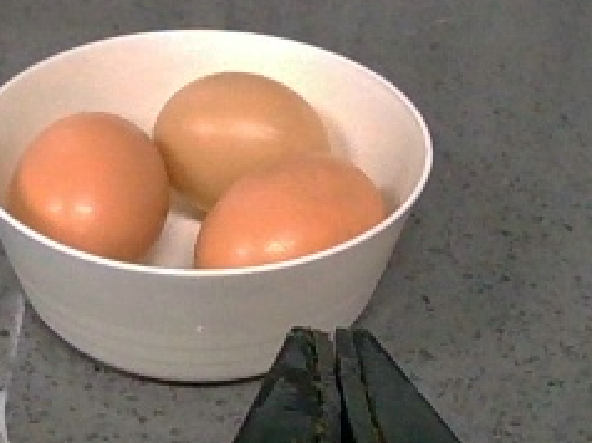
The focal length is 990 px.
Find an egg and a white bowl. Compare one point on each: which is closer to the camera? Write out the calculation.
Egg: pixel (88, 185), depth ≈ 25.0 cm
White bowl: pixel (160, 319), depth ≈ 22.0 cm
Comparison: 22.0 < 25.0
Answer: white bowl
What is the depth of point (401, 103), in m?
0.272
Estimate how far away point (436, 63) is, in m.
0.403
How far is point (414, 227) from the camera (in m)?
0.303
